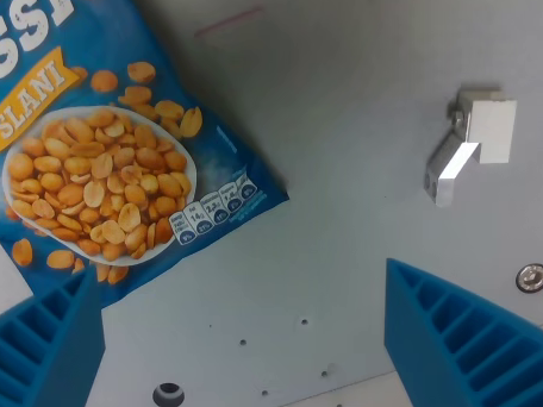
1. Check: the screw at pixel (532, 279) nearer than 28 centimetres to camera? Yes or no?
no
2. Can you tell how far the spot at (151, 71) is from the camera?
30.3 centimetres
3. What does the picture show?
A blue bag of peanuts lies on a grey surface with small holes, with a silvery metal bracket-like piece to the right and two blue ribbed gripper fingers at the bottom.
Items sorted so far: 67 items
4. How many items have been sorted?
67 items have been sorted so far.
5. Give me the depth of the tabletop at pixel (363, 208).
37.4 centimetres
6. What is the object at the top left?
It is a blue bag with peanuts pictured on it.
